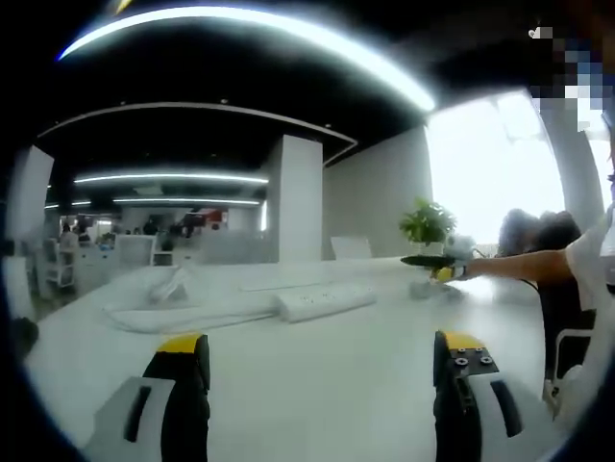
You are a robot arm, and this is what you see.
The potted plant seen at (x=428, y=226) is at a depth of 90 cm.
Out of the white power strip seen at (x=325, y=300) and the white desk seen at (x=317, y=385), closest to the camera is the white desk.
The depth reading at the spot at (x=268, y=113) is 243 cm.
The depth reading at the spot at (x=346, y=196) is 335 cm.
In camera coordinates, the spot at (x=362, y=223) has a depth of 300 cm.
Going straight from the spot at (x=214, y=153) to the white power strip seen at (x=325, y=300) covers 415 cm.
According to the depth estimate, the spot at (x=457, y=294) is 39 cm from the camera.
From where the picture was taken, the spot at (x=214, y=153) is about 345 cm away.
